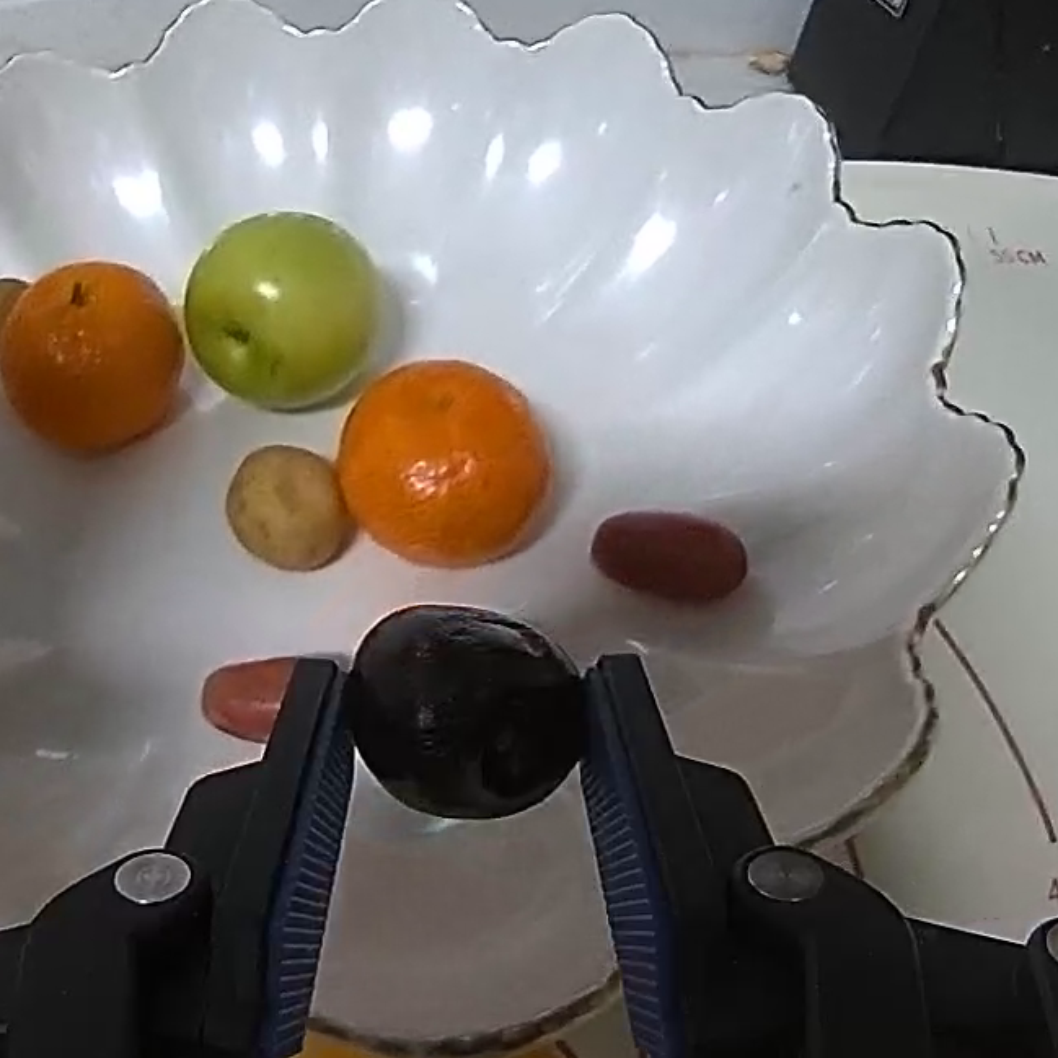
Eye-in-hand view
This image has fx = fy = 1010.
Depth reading at the green apple at (284, 310)?
22.6 cm.
Would you mind estimating how wide the green apple at (284, 310) is?
5.0 cm.
For my depth test, please say which of the white scalloped bowl at (778, 281) and the dark plum at (468, 713) is the farther object.
The white scalloped bowl.
